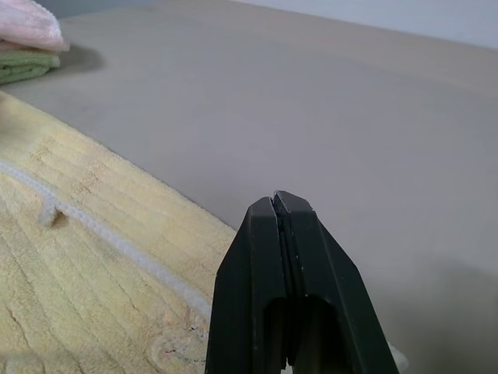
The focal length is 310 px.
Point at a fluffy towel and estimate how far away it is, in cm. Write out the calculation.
Position in the image: (19, 65)
Edges: (29, 51), (29, 78)
Apparent size = 78 - 51 = 27 px
Physical size ≈ 3.7 cm
Distance from the camera = focal length · physical size / apparent size = 310 · 3.7 / 27 = 42.5 cm
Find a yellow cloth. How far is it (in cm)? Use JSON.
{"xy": [82, 312], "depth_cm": 16.5}
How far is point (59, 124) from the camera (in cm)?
32.0
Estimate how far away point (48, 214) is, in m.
0.218
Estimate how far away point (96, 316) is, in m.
0.163
